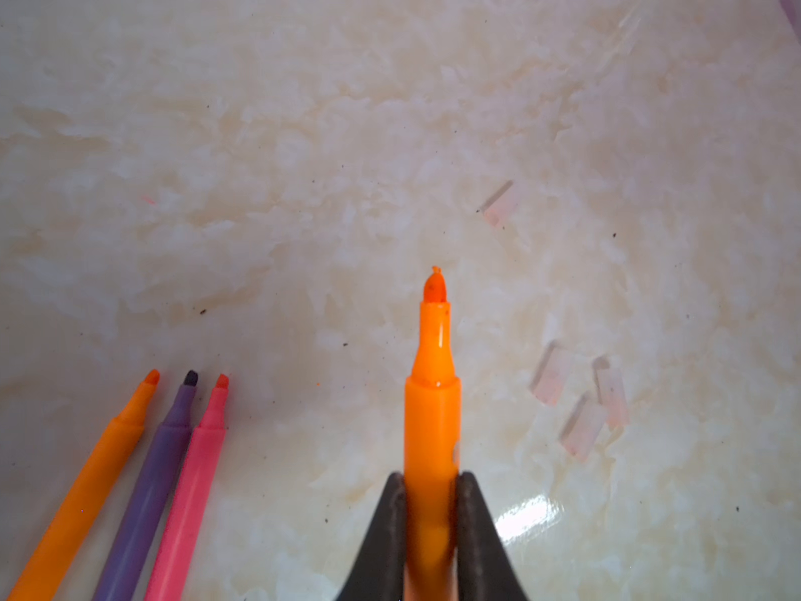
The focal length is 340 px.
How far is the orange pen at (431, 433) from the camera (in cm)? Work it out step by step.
Actual size ≈ 1.4 cm
Opposite edges: (404, 433), (459, 434)
Apparent size = √((459 - 404)² + (434 - 433)²) = 55 px
Depth = focal length · actual size / apparent size = 340 · 1.4 / 55 = 8.7 cm
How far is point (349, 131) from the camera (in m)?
0.242
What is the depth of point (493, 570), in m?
0.061
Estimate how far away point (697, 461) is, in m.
0.252
